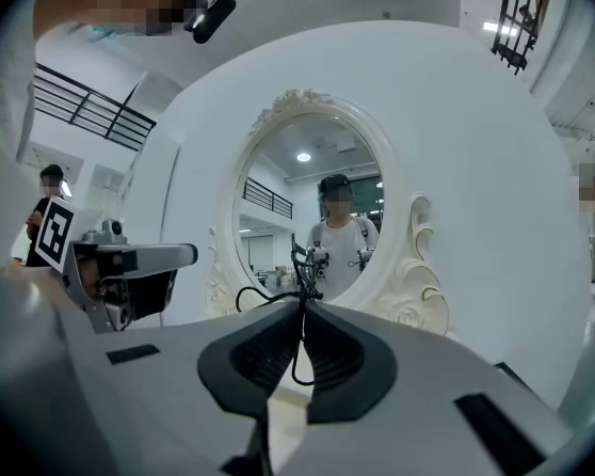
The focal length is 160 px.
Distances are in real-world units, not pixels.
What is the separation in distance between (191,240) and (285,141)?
0.592 metres

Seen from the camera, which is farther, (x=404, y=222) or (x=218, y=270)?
(x=218, y=270)

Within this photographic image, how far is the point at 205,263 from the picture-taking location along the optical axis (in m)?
0.604

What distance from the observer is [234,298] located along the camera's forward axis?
0.445 m

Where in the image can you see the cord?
[303,321]

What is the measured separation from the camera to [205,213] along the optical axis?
0.636 meters

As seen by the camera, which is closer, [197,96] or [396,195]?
[396,195]

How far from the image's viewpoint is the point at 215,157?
25.58 inches

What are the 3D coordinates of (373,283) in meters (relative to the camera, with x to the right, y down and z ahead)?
(0.140, 0.086, 0.276)

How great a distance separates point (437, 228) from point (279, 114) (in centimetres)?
54.1

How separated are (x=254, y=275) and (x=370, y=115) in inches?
21.03

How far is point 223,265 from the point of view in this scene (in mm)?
466

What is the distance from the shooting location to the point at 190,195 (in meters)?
0.730

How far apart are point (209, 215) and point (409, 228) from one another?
68.1cm

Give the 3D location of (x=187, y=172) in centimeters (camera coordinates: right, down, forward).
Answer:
(-65.1, -37.0, 79.5)

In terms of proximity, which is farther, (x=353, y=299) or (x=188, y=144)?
(x=188, y=144)

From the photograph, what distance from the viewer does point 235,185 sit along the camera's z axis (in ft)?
1.709

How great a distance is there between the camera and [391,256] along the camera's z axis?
0.874 ft
